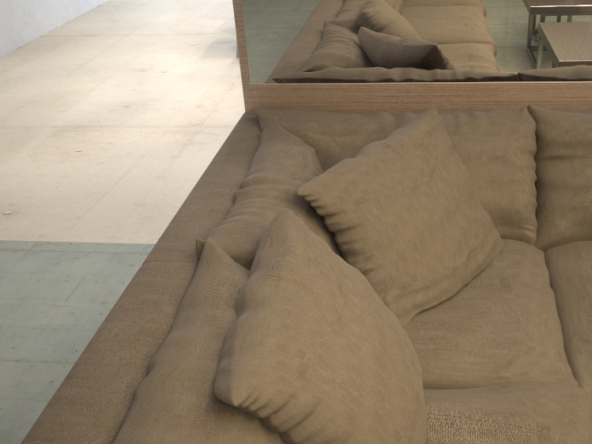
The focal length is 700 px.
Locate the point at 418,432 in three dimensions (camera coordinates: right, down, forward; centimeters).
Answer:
(20, 33, 112)

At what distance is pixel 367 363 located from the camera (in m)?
1.08

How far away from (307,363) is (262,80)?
1.16 meters

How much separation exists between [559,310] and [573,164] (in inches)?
15.0

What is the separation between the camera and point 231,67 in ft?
14.8

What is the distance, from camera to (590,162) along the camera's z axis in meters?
1.63

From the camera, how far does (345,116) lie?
1804mm

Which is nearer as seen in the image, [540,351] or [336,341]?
[336,341]

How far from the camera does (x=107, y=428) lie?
963mm

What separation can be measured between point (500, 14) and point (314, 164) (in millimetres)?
661

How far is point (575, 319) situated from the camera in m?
1.44

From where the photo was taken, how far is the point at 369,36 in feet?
6.13

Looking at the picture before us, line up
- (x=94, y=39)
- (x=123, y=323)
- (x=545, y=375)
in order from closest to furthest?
(x=123, y=323), (x=545, y=375), (x=94, y=39)

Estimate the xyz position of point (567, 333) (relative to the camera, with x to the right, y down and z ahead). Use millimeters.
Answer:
(558, 229, 1421)

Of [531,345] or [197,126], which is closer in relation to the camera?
[531,345]

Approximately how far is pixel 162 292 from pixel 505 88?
1.14m

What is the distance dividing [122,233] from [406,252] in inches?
60.7

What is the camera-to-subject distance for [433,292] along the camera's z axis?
1471mm

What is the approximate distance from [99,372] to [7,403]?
1041 mm

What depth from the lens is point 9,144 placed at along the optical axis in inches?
142

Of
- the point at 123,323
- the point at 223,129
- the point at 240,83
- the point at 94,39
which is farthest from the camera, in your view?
the point at 94,39

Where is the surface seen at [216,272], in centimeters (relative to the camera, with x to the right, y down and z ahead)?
(-14, 8, 121)

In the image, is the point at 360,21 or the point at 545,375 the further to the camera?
the point at 360,21
